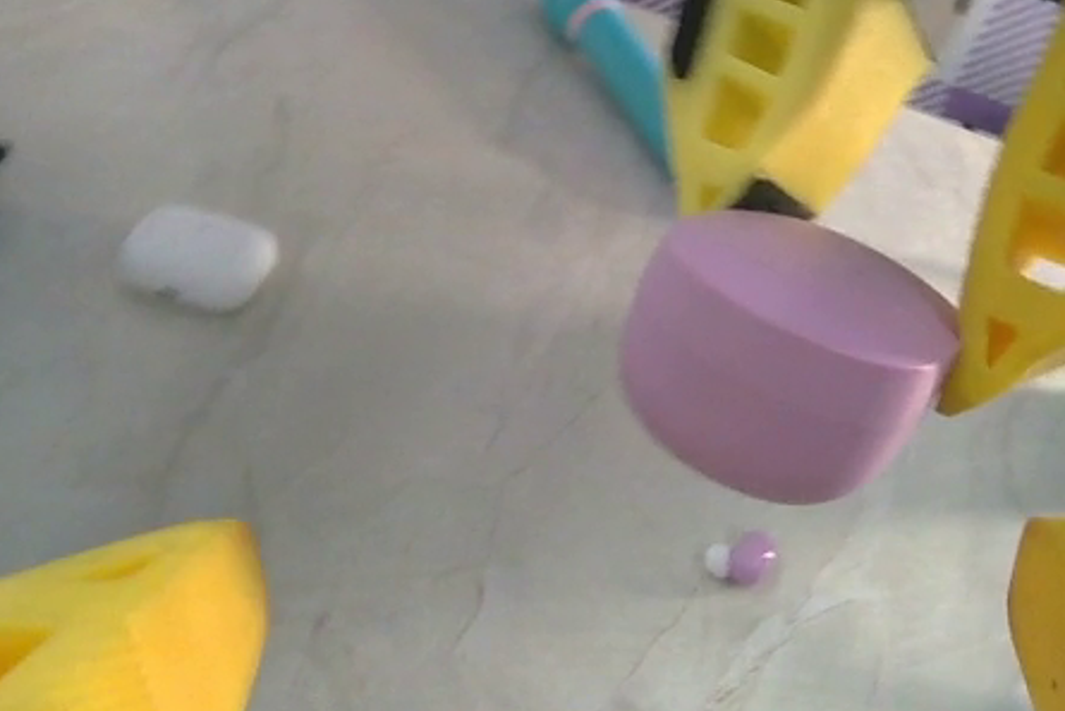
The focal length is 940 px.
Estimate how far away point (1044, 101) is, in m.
0.12
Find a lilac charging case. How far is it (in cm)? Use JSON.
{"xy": [790, 353], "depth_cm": 10.5}
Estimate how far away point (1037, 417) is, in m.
0.46
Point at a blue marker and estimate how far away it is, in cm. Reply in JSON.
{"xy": [582, 5], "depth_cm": 59.6}
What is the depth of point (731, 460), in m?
0.11
